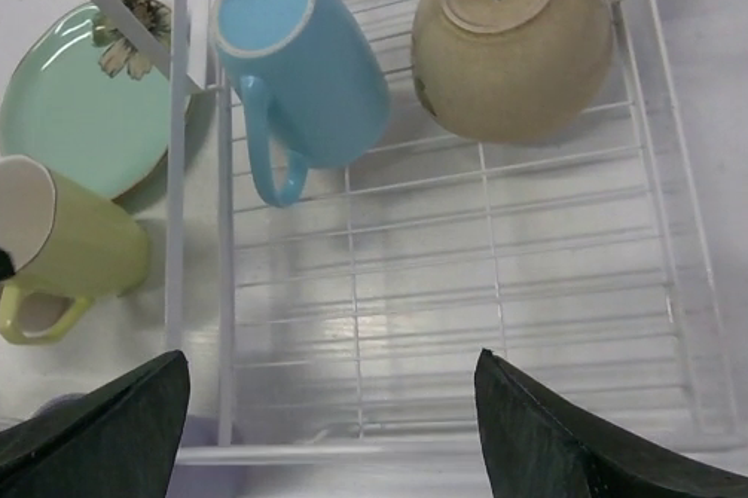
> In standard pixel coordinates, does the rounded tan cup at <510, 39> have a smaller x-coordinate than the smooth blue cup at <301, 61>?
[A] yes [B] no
[B] no
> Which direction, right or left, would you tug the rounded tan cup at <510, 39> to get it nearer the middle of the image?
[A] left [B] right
[A] left
